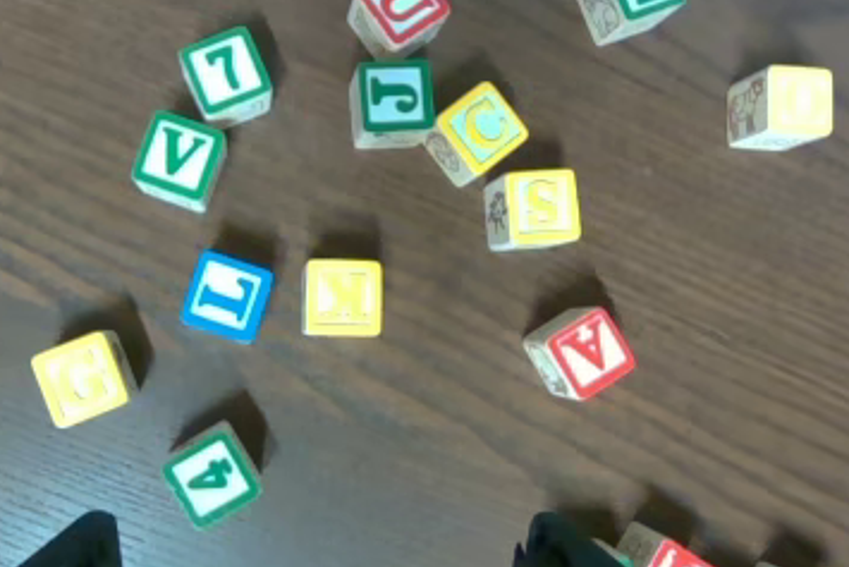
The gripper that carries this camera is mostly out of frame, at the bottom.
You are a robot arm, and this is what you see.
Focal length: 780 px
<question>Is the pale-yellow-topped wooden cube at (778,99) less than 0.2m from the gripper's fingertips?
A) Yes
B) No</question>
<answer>B) No</answer>
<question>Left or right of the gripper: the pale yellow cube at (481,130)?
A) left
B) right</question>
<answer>B) right</answer>
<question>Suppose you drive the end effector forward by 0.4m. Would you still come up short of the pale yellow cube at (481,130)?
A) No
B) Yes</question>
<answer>A) No</answer>
